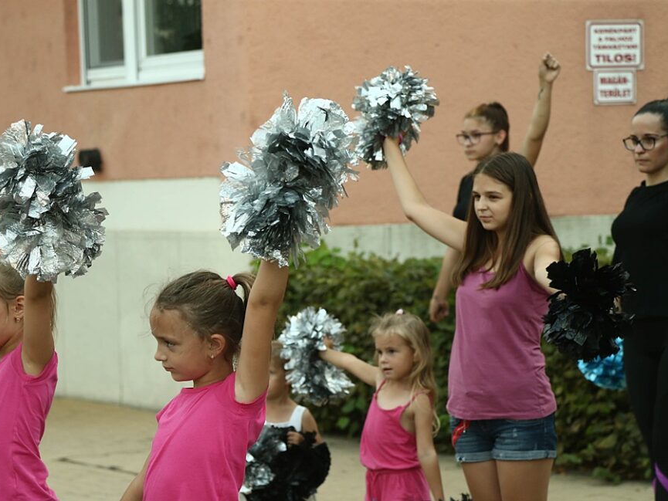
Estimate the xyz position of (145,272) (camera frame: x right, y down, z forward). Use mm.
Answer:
(-1511, 180, 9757)

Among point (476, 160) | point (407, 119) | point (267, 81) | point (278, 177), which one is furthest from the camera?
point (267, 81)

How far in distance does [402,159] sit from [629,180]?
5481 mm

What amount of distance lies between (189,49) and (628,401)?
15.6ft

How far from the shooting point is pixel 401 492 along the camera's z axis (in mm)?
5275

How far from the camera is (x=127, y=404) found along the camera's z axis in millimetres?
10013

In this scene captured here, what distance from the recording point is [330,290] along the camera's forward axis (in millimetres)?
8156

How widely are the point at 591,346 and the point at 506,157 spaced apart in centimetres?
113

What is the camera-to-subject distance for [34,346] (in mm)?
3826

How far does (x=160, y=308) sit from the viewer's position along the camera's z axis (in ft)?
11.8

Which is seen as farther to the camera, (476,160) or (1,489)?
(476,160)

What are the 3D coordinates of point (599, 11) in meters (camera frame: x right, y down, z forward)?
(2.11, -1.90, 9.70)

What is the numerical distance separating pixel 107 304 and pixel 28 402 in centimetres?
624

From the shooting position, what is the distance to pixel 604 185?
32.4ft

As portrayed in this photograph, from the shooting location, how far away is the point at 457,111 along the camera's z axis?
9.47 meters

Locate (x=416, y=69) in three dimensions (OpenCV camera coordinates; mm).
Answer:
(626, -1376, 9238)

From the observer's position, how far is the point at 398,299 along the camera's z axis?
25.3ft

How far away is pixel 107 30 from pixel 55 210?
24.4ft

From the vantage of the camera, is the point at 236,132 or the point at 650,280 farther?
the point at 236,132

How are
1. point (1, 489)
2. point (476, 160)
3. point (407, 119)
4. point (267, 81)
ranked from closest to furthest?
point (1, 489) → point (407, 119) → point (476, 160) → point (267, 81)

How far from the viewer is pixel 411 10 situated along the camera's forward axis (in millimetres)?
9332

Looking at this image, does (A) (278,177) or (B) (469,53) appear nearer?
(A) (278,177)

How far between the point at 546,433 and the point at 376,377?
4.20 feet
